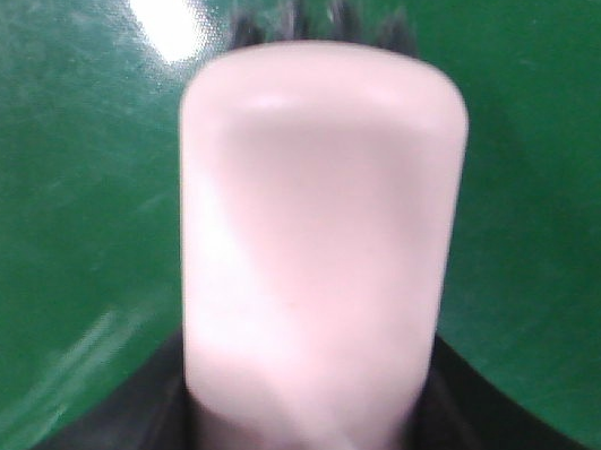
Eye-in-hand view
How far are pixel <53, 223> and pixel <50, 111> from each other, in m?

0.044

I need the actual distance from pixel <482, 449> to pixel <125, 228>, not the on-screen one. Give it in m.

0.172

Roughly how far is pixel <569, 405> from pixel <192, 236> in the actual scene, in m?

0.206

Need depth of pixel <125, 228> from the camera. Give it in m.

0.219

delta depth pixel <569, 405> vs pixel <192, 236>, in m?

0.146

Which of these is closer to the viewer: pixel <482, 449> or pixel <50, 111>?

pixel <482, 449>

